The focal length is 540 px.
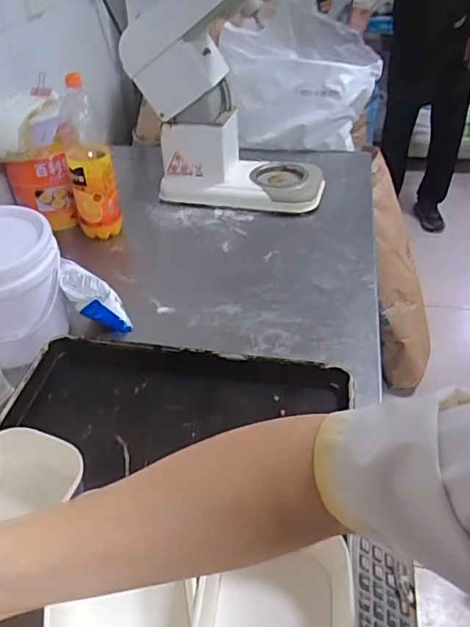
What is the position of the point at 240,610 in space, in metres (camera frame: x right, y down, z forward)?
(0.005, 0.238, 0.419)

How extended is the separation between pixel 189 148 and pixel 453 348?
1.477 m

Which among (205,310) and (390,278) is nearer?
(205,310)

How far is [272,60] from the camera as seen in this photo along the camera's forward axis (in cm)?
146.3

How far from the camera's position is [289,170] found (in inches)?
52.92

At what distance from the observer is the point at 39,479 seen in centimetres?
55.8

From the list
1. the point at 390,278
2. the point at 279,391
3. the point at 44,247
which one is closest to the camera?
the point at 279,391

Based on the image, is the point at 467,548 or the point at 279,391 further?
the point at 279,391

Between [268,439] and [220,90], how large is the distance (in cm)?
107.1

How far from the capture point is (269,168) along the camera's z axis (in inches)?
53.49

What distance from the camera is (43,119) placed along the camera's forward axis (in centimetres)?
110.9

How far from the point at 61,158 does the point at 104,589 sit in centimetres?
103.0

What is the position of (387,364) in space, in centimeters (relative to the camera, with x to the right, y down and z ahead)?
(51.5, 17.3, 183.9)

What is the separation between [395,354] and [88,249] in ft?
3.673

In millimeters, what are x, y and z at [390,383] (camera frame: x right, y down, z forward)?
(533, 243, 1856)

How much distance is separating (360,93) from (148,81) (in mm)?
609

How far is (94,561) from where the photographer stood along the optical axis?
0.299 metres

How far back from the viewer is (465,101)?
2621 millimetres

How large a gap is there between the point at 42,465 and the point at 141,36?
0.942 meters

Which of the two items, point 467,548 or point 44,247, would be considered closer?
point 467,548

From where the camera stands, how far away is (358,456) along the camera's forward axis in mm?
296

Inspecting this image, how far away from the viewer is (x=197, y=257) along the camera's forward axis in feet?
3.790

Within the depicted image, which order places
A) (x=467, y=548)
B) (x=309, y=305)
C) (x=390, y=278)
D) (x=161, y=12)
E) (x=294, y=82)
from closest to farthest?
1. (x=467, y=548)
2. (x=309, y=305)
3. (x=161, y=12)
4. (x=294, y=82)
5. (x=390, y=278)
